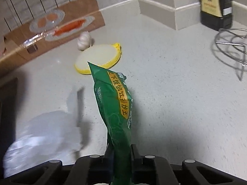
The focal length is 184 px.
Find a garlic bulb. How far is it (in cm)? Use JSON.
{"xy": [84, 40], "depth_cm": 44.3}
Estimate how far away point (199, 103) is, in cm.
27.2
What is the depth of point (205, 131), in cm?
23.7
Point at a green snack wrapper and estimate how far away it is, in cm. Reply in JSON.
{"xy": [116, 115], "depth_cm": 14.8}
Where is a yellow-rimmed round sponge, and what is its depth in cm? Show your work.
Pixel: (98, 59)
Opposite edges: (74, 65), (121, 50)
Span in pixels = √((121 - 74)² + (65 - 50)²) = 49 px
True span ≈ 11.3 cm
Depth = focal length × true span / span in pixels = 184 × 11.3 / 49 = 42.4 cm
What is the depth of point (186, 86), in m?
0.302
